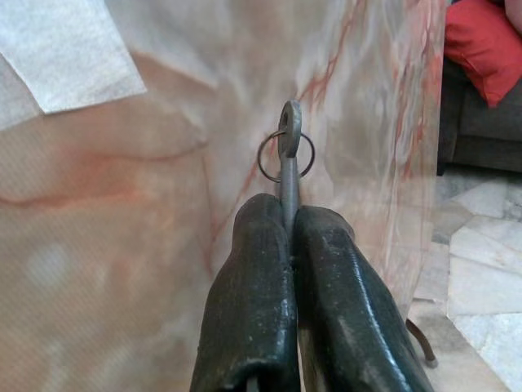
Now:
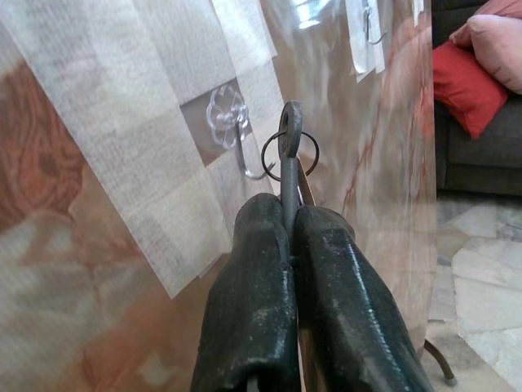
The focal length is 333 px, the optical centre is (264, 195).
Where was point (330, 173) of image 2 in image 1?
[217, 101]
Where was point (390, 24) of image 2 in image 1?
out of view
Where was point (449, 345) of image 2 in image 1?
[435, 326]
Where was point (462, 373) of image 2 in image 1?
[444, 355]
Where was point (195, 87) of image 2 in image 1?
out of view
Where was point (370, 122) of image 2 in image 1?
[321, 44]
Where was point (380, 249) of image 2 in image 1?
hidden
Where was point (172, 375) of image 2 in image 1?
out of view
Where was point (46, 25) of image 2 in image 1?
out of view
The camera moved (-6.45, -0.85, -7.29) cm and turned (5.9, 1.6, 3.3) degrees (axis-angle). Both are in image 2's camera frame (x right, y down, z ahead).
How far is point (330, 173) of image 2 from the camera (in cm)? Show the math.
In image 1: (217, 101)
Lens distortion: small
Corrected for the turn = (217, 101) rotated by (-5.9, -1.6, -3.3) degrees = (204, 140)
Disparity in x = 204 - 330 = -126 px
Pixels from centre = 204 - 264 = -60 px
Depth = (focal length * move right - pixels from centre * move ahead) / disparity = (333 * (-6.45) - (-60) * (-7.29)) / (-126) = (-2147.85 - 437.4) / (-126) = -2585.25 / (-126) = 20.5 cm
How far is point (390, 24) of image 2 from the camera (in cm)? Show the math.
In image 1: out of view, so can't triangulate
Estimated depth ~ 31.0 cm
